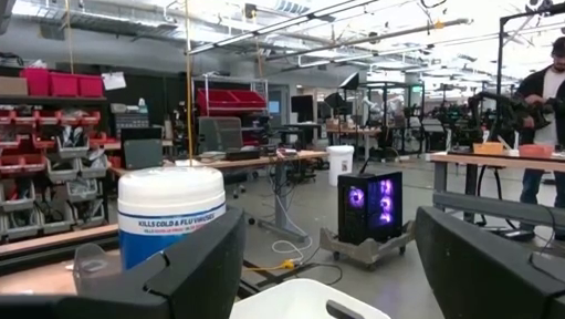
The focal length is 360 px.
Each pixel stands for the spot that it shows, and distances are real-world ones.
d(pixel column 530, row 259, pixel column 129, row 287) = 0.07 meters
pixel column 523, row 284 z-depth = 0.06 meters
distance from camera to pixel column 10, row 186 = 2.07 meters
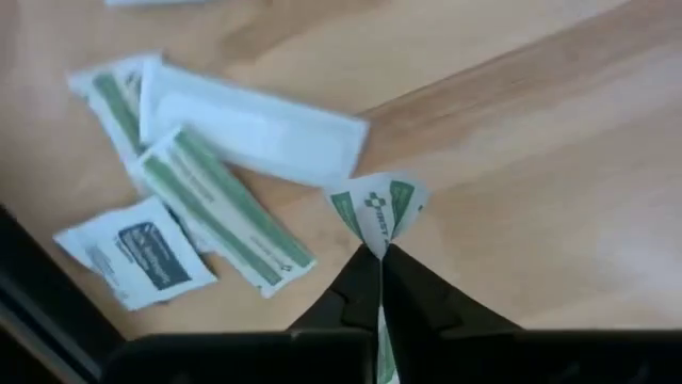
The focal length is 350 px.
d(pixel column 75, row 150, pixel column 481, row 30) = 0.17 meters
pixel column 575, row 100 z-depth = 0.14 meters
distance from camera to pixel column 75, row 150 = 0.15 meters
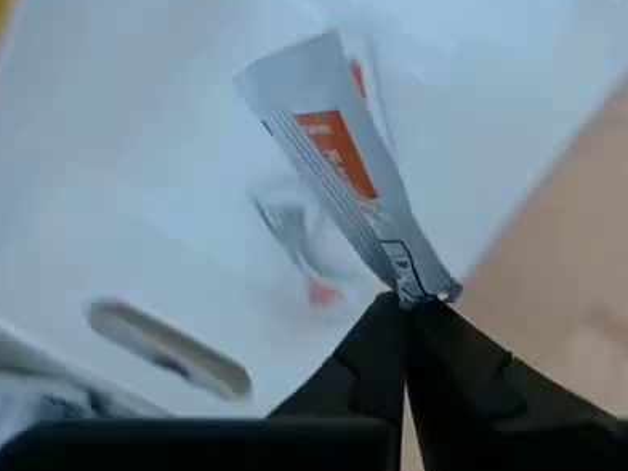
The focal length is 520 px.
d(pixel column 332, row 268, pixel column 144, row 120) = 0.09 meters
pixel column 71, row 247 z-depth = 0.22 meters
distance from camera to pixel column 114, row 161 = 0.21 meters
